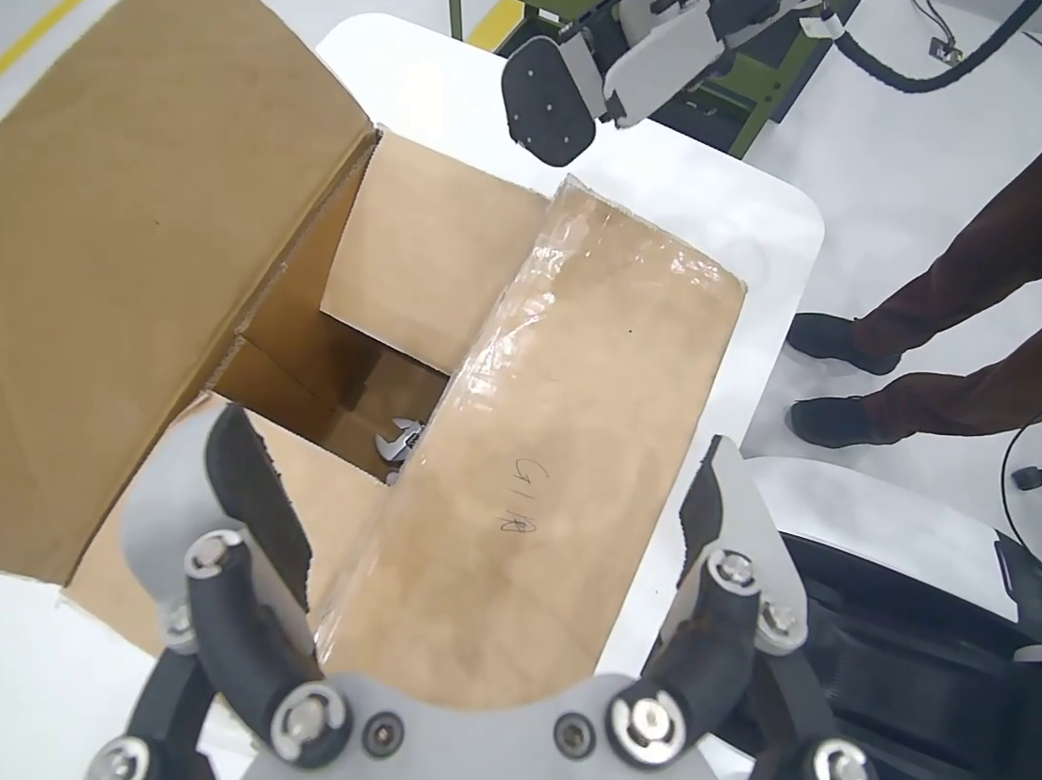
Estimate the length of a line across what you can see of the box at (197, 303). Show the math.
Real size ≈ 31.0 cm
Edge pixels: (1, 570), (350, 96)
Size in pixels = sqrt((350 - 1)^2 + (570 - 96)^2) = 589 px
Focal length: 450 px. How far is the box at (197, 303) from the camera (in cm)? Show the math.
Depth = focal length * real size / size in pixels = 450 * 31.0 / 589 = 23.7 cm
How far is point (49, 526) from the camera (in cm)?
20.1
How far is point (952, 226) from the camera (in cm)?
114.2
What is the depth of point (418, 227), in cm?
27.7
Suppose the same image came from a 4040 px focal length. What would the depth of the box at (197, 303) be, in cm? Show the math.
Depth = focal length * real size / size in pixels = 4040 * 31.0 / 589 = 212.6 cm
